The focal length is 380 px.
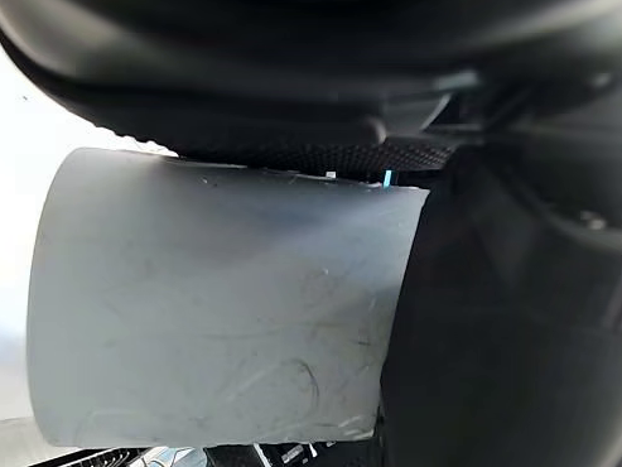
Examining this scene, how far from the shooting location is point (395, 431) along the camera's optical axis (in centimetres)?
6.0

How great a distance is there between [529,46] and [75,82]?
5.5cm

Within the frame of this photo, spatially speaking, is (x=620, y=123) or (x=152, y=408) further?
(x=152, y=408)

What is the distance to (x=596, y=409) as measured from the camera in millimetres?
44

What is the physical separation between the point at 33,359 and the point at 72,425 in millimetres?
14

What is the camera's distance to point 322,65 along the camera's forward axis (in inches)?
1.78

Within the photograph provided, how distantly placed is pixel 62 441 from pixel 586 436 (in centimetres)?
8.6

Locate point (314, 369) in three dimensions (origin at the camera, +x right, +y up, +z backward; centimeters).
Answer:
(0.1, -2.6, -6.9)

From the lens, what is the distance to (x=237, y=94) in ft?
0.162

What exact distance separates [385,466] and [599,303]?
44 millimetres

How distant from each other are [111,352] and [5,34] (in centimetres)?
5.0

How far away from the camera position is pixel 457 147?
57 mm

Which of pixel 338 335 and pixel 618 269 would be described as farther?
pixel 338 335

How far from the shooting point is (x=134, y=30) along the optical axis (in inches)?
1.74

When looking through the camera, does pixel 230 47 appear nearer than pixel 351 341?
Yes

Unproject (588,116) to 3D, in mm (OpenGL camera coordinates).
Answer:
(32, 13, -45)

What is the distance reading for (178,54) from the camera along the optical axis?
0.046 m

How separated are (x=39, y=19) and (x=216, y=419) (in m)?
0.065

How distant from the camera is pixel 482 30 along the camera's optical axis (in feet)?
0.134

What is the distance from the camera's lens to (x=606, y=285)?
0.041 m

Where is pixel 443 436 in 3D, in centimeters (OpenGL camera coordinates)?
(2.0, -3.0, -5.3)
